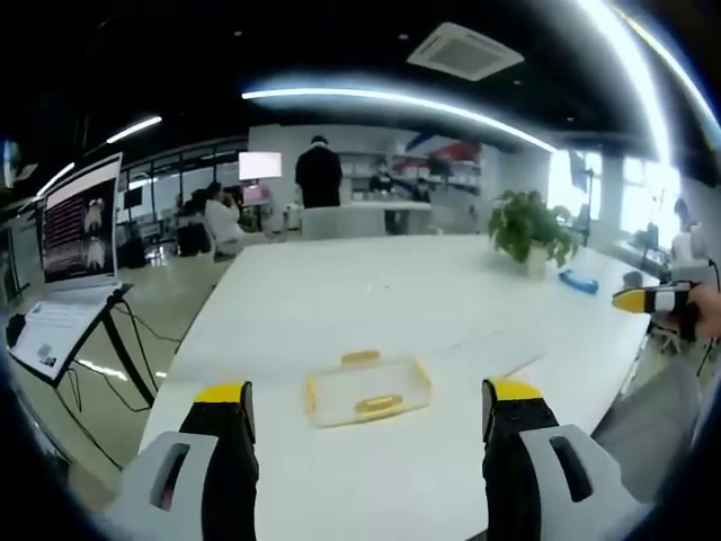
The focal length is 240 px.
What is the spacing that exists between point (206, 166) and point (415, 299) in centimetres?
454.9

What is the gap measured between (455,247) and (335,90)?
2.958 meters

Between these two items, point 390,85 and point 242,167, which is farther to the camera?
point 390,85

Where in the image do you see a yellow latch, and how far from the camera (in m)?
[380, 402], 0.259 m

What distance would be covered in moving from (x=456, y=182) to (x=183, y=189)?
548.5cm

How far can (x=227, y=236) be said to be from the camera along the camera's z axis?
1850 millimetres

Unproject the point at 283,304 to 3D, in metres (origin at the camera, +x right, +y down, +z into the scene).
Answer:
(-0.204, 0.080, 0.555)

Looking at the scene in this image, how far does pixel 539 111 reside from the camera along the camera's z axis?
2.670 meters

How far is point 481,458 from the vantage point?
0.191 m

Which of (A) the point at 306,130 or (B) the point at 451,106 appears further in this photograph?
(A) the point at 306,130

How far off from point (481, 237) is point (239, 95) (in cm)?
362.3

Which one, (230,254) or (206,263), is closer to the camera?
(230,254)

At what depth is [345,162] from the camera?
4054 millimetres

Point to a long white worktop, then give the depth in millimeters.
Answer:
(372,293), 616 millimeters

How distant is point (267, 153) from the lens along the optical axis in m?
2.314

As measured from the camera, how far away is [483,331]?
1.450 feet

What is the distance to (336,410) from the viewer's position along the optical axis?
278mm

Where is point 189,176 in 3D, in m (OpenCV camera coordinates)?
(-3.242, -1.747, 3.230)

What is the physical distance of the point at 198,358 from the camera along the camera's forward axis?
1.120 feet

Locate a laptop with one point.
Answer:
(77, 255)
